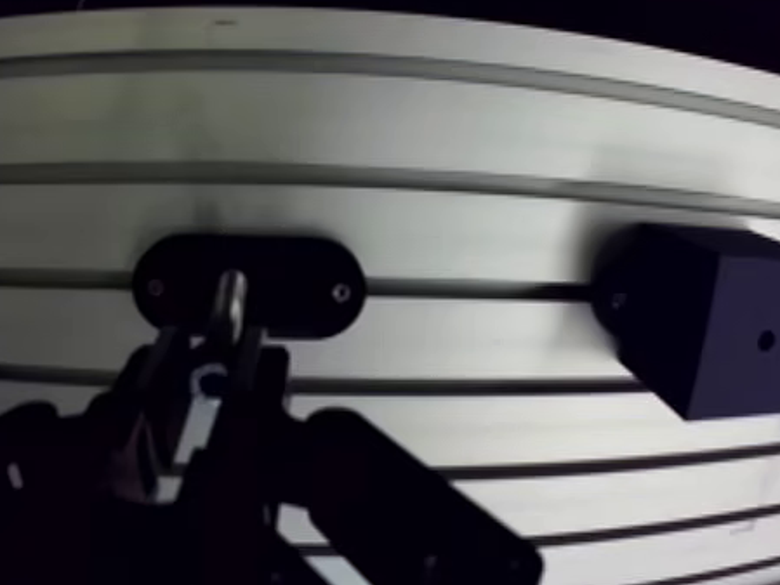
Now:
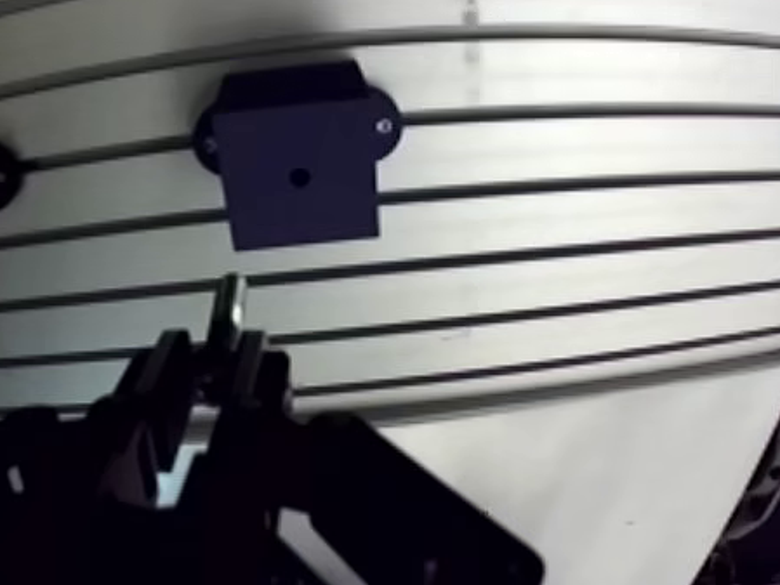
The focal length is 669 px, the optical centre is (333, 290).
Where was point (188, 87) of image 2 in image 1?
[595, 229]
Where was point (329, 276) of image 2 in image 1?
[661, 466]
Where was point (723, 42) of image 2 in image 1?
out of view
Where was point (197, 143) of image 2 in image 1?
[597, 296]
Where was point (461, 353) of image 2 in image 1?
[740, 549]
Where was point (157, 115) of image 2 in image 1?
[553, 254]
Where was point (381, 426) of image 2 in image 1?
out of view
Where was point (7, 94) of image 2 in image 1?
[367, 184]
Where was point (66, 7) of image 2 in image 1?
[488, 93]
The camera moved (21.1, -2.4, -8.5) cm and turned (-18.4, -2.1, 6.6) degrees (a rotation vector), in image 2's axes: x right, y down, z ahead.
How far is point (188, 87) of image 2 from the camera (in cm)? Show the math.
Match in image 1: (595, 229)
Lens distortion: too large to triangulate
Estimated depth ≈ 35.8 cm
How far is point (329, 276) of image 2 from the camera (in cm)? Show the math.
Match in image 1: (661, 466)
Lens distortion: too large to triangulate
Estimated depth ≈ 43.5 cm
